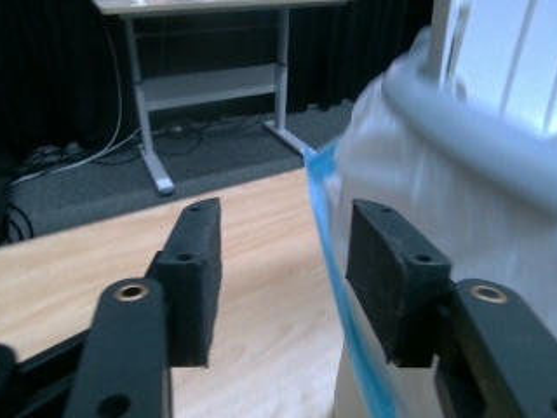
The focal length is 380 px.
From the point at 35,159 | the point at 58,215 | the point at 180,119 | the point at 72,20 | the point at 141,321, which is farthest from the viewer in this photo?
the point at 180,119

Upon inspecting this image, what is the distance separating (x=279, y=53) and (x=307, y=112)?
0.56 metres

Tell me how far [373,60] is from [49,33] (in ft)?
6.12

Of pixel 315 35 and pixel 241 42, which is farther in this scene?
pixel 315 35

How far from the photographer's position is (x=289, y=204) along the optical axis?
0.50 meters

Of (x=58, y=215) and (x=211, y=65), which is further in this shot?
(x=211, y=65)

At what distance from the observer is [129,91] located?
1.75 m

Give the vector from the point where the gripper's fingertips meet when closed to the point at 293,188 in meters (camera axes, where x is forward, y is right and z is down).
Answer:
(0.415, 0.019, -0.035)

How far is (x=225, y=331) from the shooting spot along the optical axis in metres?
0.33

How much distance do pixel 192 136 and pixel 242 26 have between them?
610 mm

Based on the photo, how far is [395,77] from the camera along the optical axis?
0.473 ft

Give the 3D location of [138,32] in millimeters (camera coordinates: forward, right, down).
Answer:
(1579, -604, -761)

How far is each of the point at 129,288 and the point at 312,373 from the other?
0.28 metres

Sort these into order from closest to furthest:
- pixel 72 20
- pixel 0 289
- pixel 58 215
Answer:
pixel 0 289
pixel 58 215
pixel 72 20

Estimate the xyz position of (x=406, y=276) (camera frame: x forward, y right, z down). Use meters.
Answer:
(0.074, 0.024, 0.013)

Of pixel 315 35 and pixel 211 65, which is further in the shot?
pixel 315 35

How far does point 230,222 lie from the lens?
0.46m

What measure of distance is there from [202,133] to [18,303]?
181.8 centimetres

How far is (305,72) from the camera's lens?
2254 millimetres

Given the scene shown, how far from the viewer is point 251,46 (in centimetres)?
187.2

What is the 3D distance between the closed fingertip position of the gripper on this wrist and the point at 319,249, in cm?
32.2

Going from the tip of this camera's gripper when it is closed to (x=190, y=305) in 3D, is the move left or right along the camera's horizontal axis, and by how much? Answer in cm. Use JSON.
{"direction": "left", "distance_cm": 1.8}

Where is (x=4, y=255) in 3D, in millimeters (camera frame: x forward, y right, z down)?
(391, -302, 51)

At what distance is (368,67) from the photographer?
2.51m

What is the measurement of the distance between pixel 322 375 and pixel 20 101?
1.93 meters

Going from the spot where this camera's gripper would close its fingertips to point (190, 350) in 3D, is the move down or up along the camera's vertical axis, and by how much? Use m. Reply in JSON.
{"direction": "down", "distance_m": 0.022}

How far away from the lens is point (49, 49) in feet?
5.18
